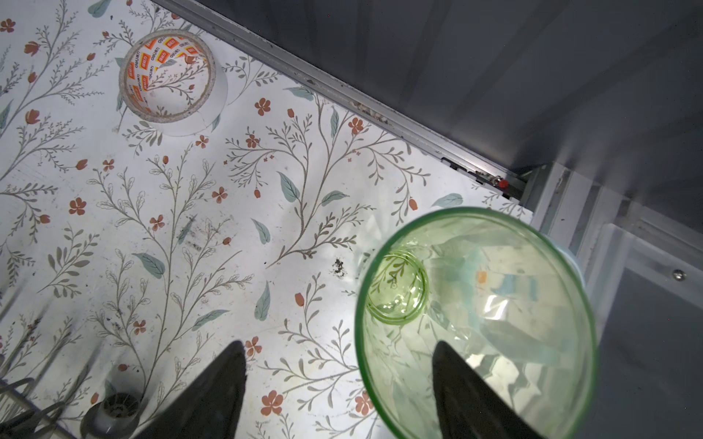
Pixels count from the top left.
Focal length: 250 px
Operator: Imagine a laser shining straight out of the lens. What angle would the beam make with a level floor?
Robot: around 82 deg
